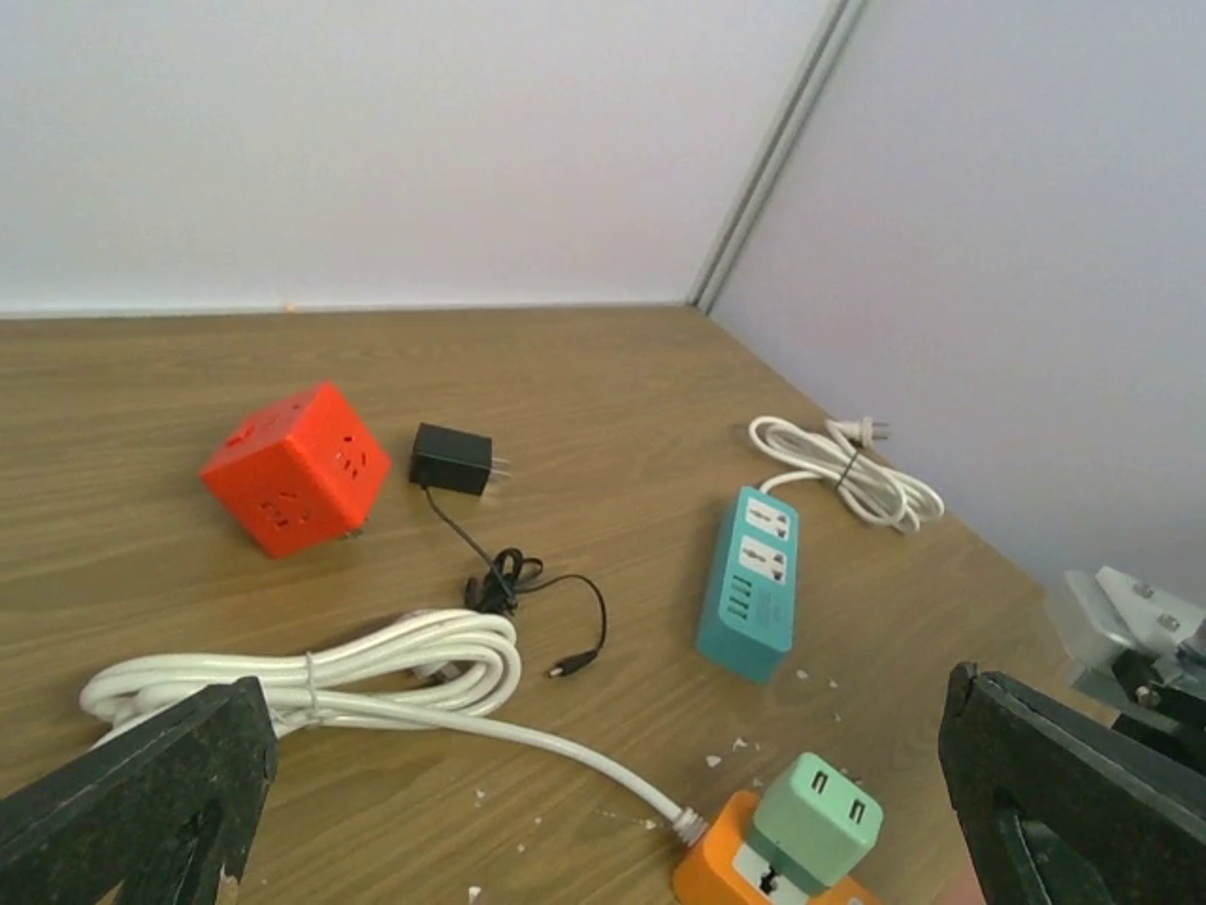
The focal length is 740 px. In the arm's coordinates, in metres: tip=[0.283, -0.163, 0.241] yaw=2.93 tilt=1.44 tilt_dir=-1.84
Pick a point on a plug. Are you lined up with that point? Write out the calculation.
Plug: pixel (455, 460)
Going straight down, the gripper lands: below the image
Gap right in the image ≈ -0.021 m
Gap up in the image ≈ 0.327 m
Image right, in the arm's axes = (cos(yaw), sin(yaw)) = (cos(2.93), sin(2.93)) = (-0.978, 0.210)
Image up, in the arm's axes = (-sin(yaw), cos(yaw)) = (-0.210, -0.978)
Move = gap right × image right + gap up × image up = -0.021 × (-0.978, 0.210) + 0.327 × (-0.210, -0.978) = (-0.048, -0.324) m
New position = tip + move = (0.283, -0.163) + (-0.048, -0.324) = (0.235, -0.487) m
Length of the move = √((-0.048)² + (-0.324)²) = 0.328 m
Lined up (within 0.02 m)? 0.328 ≥ 0.02, so no
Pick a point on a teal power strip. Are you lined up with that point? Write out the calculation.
Teal power strip: pixel (747, 623)
Going straight down, the gripper lands: below the image
Gap right in the image ≈ 0.169 m
Gap up in the image ≈ 0.252 m
Image right, in the arm's axes = (cos(yaw), sin(yaw)) = (cos(2.93), sin(2.93)) = (-0.978, 0.210)
Image up, in the arm's axes = (-sin(yaw), cos(yaw)) = (-0.210, -0.978)
Move = gap right × image right + gap up × image up = 0.169 × (-0.978, 0.210) + 0.252 × (-0.210, -0.978) = (-0.218, -0.211) m
New position = tip + move = (0.283, -0.163) + (-0.218, -0.211) = (0.065, -0.374) m
Length of the move = √((-0.218)² + (-0.211)²) = 0.303 m
Lined up (within 0.02 m)? 0.303 ≥ 0.02, so no
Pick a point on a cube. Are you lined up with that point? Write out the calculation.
Cube: pixel (298, 472)
Going straight down, the gripper lands: below the image
Gap right in the image ≈ -0.091 m
Gap up in the image ≈ 0.228 m
Image right, in the arm's axes = (cos(yaw), sin(yaw)) = (cos(2.93), sin(2.93)) = (-0.978, 0.210)
Image up, in the arm's axes = (-sin(yaw), cos(yaw)) = (-0.210, -0.978)
Move = gap right × image right + gap up × image up = -0.091 × (-0.978, 0.210) + 0.228 × (-0.210, -0.978) = (0.041, -0.242) m
New position = tip + move = (0.283, -0.163) + (0.041, -0.242) = (0.324, -0.405) m
Length of the move = √(0.041² + (-0.242)²) = 0.245 m
Lined up (within 0.02 m)? 0.245 ≥ 0.02, so no
